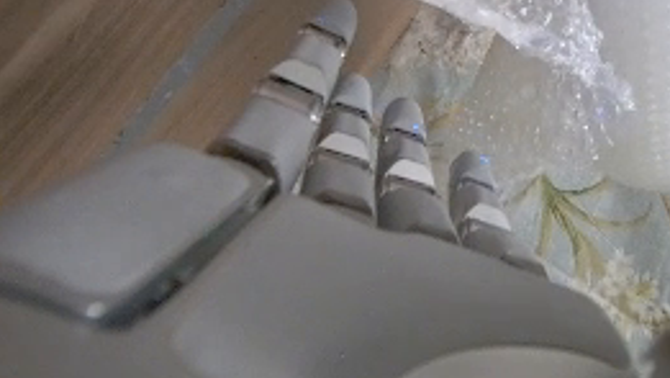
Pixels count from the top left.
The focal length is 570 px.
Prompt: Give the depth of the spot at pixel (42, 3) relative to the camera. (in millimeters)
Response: 242

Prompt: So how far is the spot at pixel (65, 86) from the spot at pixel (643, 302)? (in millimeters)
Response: 481

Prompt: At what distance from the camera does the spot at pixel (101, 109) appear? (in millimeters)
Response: 304

